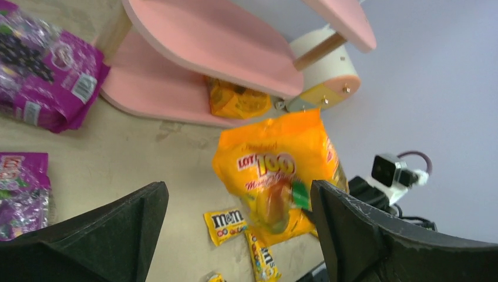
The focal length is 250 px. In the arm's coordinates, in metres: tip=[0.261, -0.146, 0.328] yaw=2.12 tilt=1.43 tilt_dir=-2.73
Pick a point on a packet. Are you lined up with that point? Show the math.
Packet: pixel (275, 154)
Where the gripper would land if it went straight down: (90, 247)
Offset right in the image ~ 0.092 m
Offset up in the image ~ 0.076 m
Image right, in the arm's axes = (cos(yaw), sin(yaw)) = (cos(2.12), sin(2.12)) = (-0.522, 0.853)
Image up, in the arm's axes = (-sin(yaw), cos(yaw)) = (-0.853, -0.522)
Move = offset right * image right + offset up * image up = 0.092 * (-0.522, 0.853) + 0.076 * (-0.853, -0.522) = (-0.113, 0.039) m
Target = tip + move = (0.261, -0.146) + (-0.113, 0.039) = (0.148, -0.107) m
Length of the move = sqrt((-0.113)**2 + 0.039**2) = 0.120 m
Lined up (within 0.02 m)? 0.120 >= 0.02, so no
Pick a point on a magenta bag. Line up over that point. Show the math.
Magenta bag: pixel (54, 70)
Where the gripper would land if it went straight down: (90, 247)
Offset right in the image ~ -0.123 m
Offset up in the image ~ 0.204 m
Image right, in the arm's axes = (cos(yaw), sin(yaw)) = (cos(2.12), sin(2.12)) = (-0.522, 0.853)
Image up, in the arm's axes = (-sin(yaw), cos(yaw)) = (-0.853, -0.522)
Move = offset right * image right + offset up * image up = -0.123 * (-0.522, 0.853) + 0.204 * (-0.853, -0.522) = (-0.110, -0.211) m
Target = tip + move = (0.261, -0.146) + (-0.110, -0.211) = (0.151, -0.357) m
Length of the move = sqrt((-0.110)**2 + (-0.211)**2) = 0.238 m
Lined up to begin with (within 0.02 m)? 0.238 >= 0.02, so no
